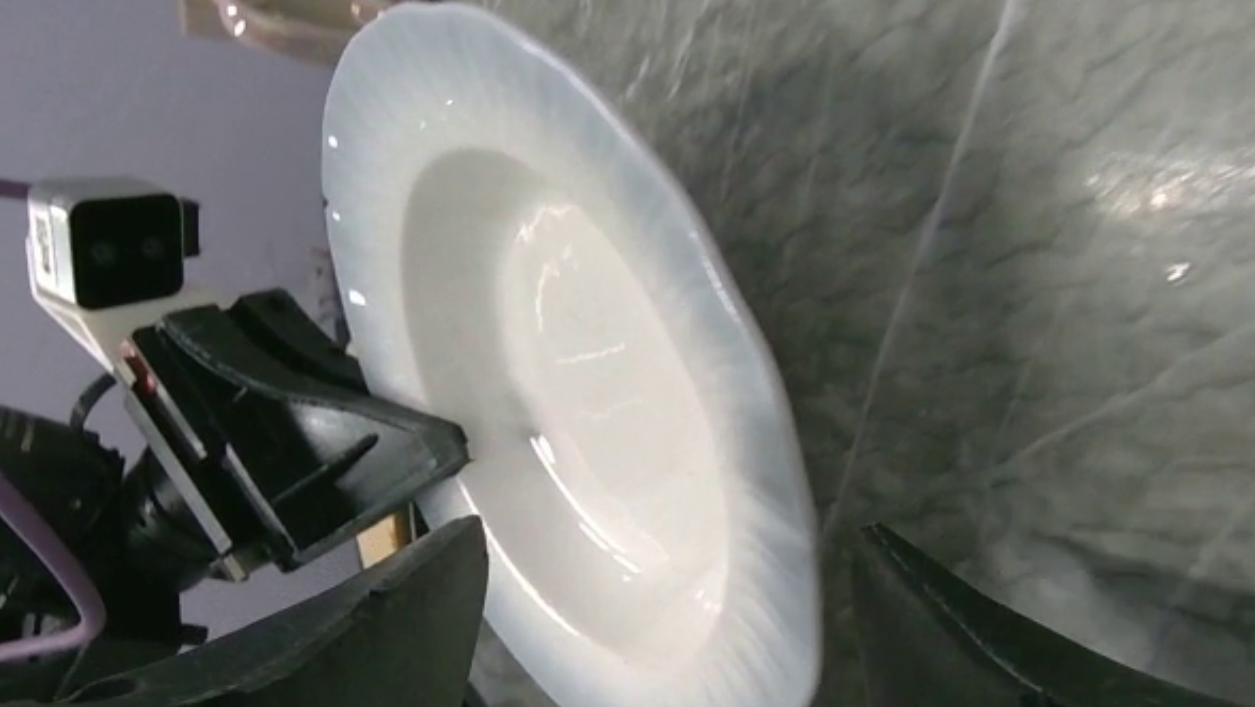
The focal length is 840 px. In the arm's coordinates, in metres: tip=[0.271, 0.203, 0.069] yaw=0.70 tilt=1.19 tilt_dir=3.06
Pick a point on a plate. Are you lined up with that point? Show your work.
Plate: at (541, 297)
Spot straight below the gripper: (738, 530)
Gap right in the picture: about -0.107 m
Gap up in the picture: about 0.043 m
Picture right, in the arm's axes = (cos(yaw), sin(yaw)) = (cos(0.70), sin(0.70)) = (0.765, 0.644)
Picture up, in the arm's axes = (-sin(yaw), cos(yaw)) = (-0.644, 0.765)
Move = gap right * picture right + gap up * picture up = -0.107 * (0.765, 0.644) + 0.043 * (-0.644, 0.765) = (-0.110, -0.036) m
New position = tip + move = (0.271, 0.203) + (-0.110, -0.036) = (0.161, 0.167) m
Distance to move = sqrt((-0.110)^2 + (-0.036)^2) = 0.116 m
Lined up (within 0.02 m)? 0.116 >= 0.02, so no
